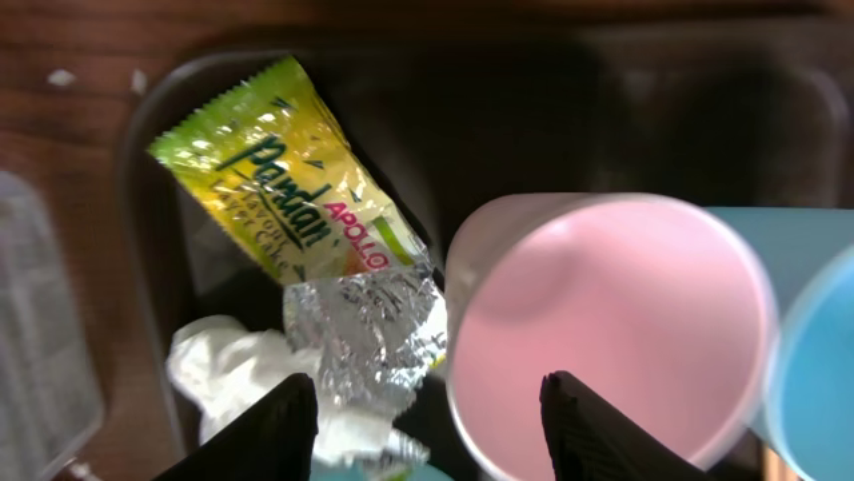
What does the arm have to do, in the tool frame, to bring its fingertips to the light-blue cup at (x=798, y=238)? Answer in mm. Right by 102 mm, then up by 21 mm, then forward by 35 mm
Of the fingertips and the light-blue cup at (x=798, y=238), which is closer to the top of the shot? The light-blue cup at (x=798, y=238)
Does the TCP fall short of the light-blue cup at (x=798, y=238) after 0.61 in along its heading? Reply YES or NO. YES
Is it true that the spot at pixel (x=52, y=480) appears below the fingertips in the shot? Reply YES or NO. YES
